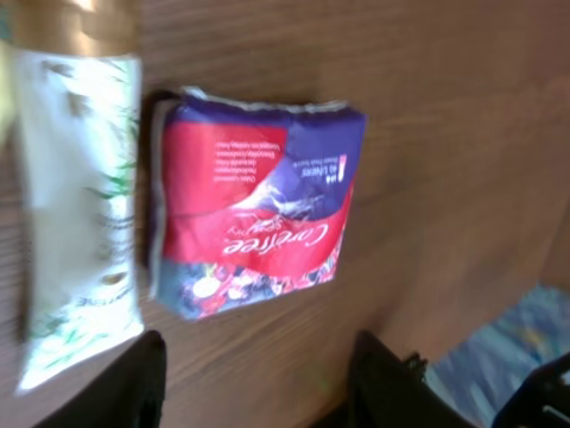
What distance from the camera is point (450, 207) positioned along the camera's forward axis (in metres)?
0.475

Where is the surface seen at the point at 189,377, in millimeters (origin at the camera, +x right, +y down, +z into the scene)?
(-80, 136, 313)

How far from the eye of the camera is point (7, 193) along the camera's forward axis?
0.603ft

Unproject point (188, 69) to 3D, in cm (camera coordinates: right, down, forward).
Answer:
(-5.6, -8.4, 21.9)

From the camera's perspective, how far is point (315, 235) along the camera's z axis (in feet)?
0.833

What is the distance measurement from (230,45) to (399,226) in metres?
0.272

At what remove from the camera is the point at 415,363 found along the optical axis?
22.72 inches

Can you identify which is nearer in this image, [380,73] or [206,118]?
[206,118]

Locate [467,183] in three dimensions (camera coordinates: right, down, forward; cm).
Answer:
(21.7, -3.6, 48.0)

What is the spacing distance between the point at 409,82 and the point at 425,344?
404mm

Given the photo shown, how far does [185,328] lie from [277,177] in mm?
150

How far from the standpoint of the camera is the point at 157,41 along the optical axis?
0.203 metres

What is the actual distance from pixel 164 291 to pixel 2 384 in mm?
116

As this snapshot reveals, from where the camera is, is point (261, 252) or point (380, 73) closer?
point (261, 252)

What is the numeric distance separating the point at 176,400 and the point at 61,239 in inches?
7.81

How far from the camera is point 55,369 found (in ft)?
0.679

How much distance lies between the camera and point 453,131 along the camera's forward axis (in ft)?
1.365

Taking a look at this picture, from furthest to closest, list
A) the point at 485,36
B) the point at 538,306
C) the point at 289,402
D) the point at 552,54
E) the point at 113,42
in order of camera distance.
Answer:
the point at 538,306 > the point at 552,54 > the point at 289,402 > the point at 485,36 > the point at 113,42

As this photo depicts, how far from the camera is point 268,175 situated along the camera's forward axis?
0.693 feet

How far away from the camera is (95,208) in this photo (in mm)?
168

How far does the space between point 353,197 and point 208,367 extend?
0.642ft

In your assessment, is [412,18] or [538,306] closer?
[412,18]

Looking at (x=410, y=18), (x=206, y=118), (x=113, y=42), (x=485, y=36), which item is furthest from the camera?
(x=485, y=36)
